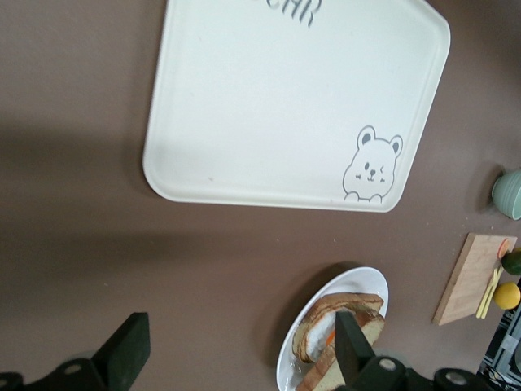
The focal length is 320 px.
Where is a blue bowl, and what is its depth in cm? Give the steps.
Position in the image: (507, 186)
Edges: (506, 173), (506, 215)
Apparent size = 215 - 173 = 42 px
Physical size ≈ 9.3 cm
Depth = focal length * physical size / apparent size = 320 * 9.3 / 42 = 70.9 cm
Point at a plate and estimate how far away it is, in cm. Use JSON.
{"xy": [290, 103], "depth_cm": 31.8}
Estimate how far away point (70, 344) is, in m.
0.265
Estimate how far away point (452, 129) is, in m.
0.524
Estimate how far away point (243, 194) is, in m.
0.319
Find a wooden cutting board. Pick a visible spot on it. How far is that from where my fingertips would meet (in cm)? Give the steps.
Where the fingertips would meet: at (243, 318), depth ≈ 16.4 cm
Wooden cutting board: at (478, 260), depth ≈ 77.2 cm
Ahead = object depth - fingertip depth = 77.2 - 16.4 = 60.8 cm
Right of the fingertips ≈ 54.2 cm
Down from the fingertips ≈ 8.9 cm
Distance = sqrt(ahead^2 + right^2 + down^2) = sqrt(60.8^2 + 54.2^2 + 8.9^2) = 81.9 cm
